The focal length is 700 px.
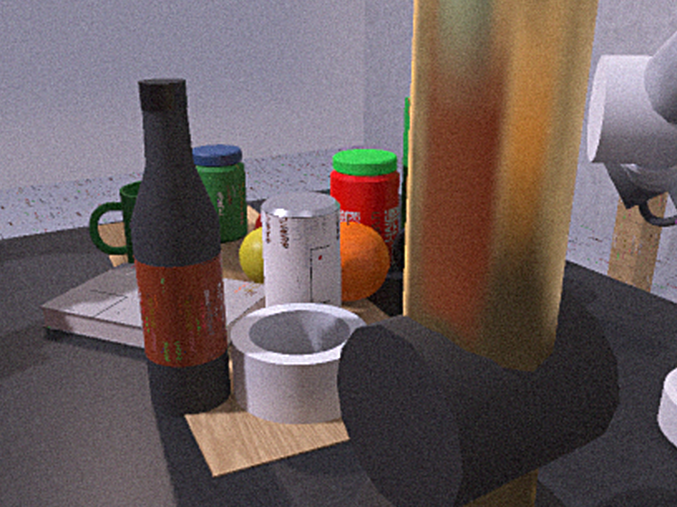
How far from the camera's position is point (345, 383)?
1.093 feet

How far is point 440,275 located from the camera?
283mm

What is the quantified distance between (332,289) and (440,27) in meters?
0.356

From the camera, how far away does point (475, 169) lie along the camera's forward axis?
26.2 cm

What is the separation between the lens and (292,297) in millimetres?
580

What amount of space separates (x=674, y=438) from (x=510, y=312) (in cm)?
26.1

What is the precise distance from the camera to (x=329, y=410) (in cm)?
49.3

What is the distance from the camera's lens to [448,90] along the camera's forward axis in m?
0.259

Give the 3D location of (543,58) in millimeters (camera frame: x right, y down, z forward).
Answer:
(71, -67, 248)

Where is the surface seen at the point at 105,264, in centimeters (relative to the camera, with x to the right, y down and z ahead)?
(-26.6, 1.2, 79.4)

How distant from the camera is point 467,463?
27.1cm

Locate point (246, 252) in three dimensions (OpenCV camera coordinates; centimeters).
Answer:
(-9.3, -0.1, 70.5)

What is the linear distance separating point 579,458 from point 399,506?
19.5 centimetres

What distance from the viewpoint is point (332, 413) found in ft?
1.624

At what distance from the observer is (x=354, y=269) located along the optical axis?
651 millimetres
